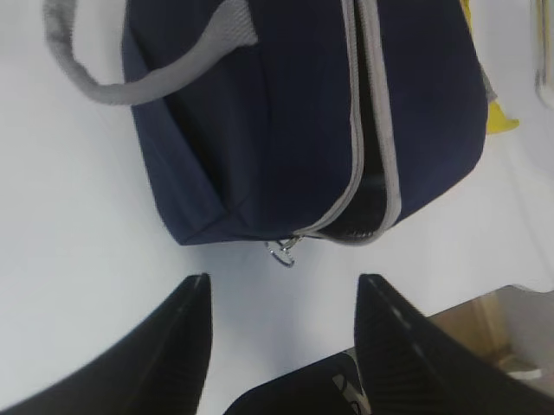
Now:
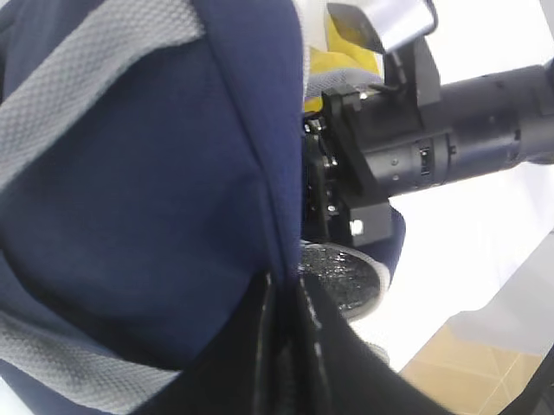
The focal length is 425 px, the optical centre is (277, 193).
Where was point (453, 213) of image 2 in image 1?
[508, 189]
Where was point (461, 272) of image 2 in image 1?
[506, 248]
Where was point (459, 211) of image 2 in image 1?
[515, 190]
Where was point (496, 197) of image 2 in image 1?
out of view
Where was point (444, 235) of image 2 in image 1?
[494, 206]
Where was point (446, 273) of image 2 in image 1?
[488, 242]
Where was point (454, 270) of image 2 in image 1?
[498, 243]
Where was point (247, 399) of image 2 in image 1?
on the gripper
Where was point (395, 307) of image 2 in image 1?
[427, 252]
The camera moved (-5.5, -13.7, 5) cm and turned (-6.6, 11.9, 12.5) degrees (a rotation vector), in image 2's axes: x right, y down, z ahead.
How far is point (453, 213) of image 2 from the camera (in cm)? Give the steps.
Same point in image 1: (508, 189)
Lens distortion: small
Without the rotation = (508, 189) rotated by (6.6, -11.9, -12.5) degrees = (396, 105)
Shift in y = 105 - 213 = -108 px
Pixels from centre = 105 - 193 = -88 px
Depth = (focal length * move down - pixels from centre * move ahead) / shift = (425 * (-13.7) - (-88) * 5) / (-108) = (-5822.5 - (-440)) / (-108) = -5382.5 / (-108) = 49.8 cm
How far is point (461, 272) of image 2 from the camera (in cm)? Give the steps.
Same point in image 1: (506, 248)
Lens distortion: small
Without the rotation = (506, 248) rotated by (6.6, -11.9, -12.5) degrees = (403, 159)
Shift in y = 159 - 272 = -113 px
Pixels from centre = 159 - 193 = -34 px
Depth = (focal length * move down - pixels from centre * move ahead) / shift = (425 * (-13.7) - (-34) * 5) / (-113) = (-5822.5 - (-170)) / (-113) = -5652.5 / (-113) = 50.0 cm
